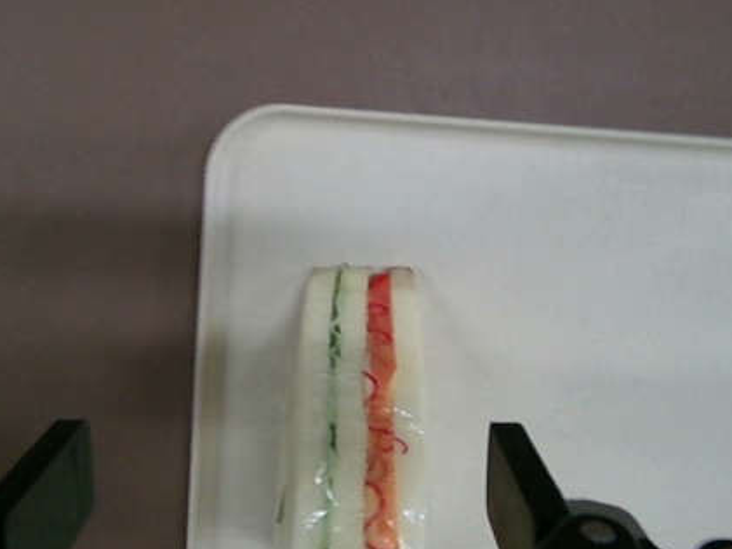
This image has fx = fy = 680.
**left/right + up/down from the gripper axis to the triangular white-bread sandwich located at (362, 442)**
You'd move 18mm right and 37mm down.

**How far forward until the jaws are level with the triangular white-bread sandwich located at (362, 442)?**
Around 64mm to go.

